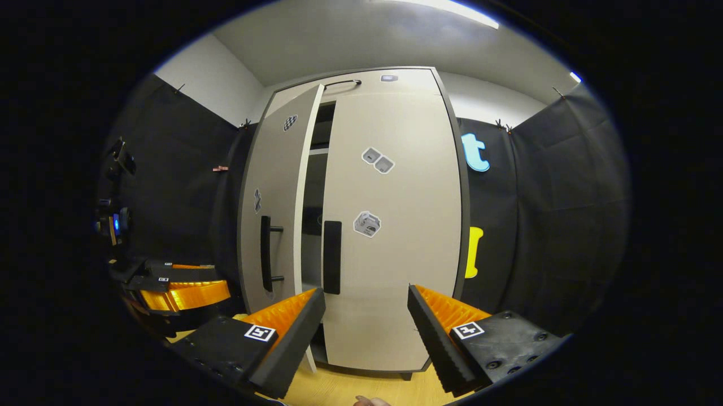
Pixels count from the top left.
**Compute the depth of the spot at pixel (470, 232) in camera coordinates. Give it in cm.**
83.1 cm.

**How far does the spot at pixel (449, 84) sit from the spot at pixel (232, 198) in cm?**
199.4 cm.

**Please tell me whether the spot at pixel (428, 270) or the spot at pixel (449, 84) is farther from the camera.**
The spot at pixel (449, 84).

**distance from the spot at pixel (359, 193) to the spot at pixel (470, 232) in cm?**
79.7 cm.

